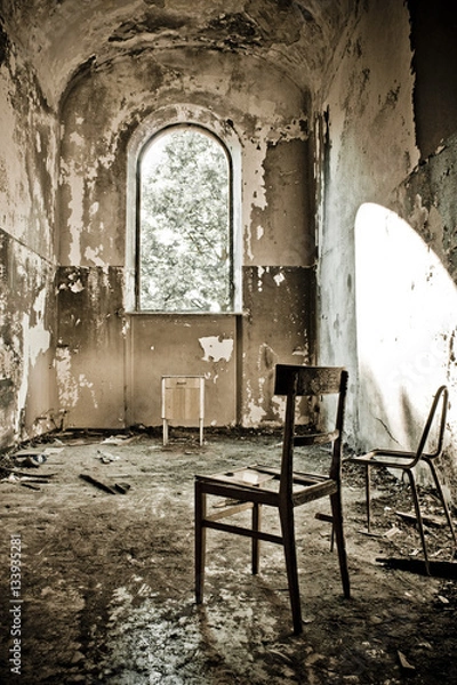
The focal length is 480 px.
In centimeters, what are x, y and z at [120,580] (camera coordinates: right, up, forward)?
(-49, -108, 218)

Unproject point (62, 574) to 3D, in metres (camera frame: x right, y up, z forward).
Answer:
(-0.77, -1.08, 2.24)

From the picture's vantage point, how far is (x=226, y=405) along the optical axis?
636 centimetres

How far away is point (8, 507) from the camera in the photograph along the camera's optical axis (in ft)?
10.7

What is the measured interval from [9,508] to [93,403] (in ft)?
10.2

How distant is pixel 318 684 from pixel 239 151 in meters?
6.38

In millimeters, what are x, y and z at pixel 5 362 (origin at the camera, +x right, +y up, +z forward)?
(-2208, -198, 4754)

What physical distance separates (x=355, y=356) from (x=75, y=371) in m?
3.62

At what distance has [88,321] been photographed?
634 cm

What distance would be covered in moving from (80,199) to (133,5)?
238cm

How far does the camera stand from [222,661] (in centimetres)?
157

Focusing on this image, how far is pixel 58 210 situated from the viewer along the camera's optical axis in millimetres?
6410

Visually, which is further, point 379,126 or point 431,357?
point 379,126

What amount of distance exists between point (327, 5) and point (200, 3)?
156 centimetres

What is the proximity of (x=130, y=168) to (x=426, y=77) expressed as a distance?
437 cm

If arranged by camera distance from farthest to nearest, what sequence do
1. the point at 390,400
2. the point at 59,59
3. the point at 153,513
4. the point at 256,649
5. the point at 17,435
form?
the point at 59,59 → the point at 17,435 → the point at 390,400 → the point at 153,513 → the point at 256,649

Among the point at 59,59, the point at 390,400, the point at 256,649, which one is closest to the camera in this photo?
the point at 256,649

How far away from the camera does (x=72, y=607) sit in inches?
75.5

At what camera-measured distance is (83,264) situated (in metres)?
6.40

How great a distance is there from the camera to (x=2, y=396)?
470cm

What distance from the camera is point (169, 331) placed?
6.34 meters

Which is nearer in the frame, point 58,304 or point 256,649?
point 256,649

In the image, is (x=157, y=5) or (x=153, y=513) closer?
(x=153, y=513)
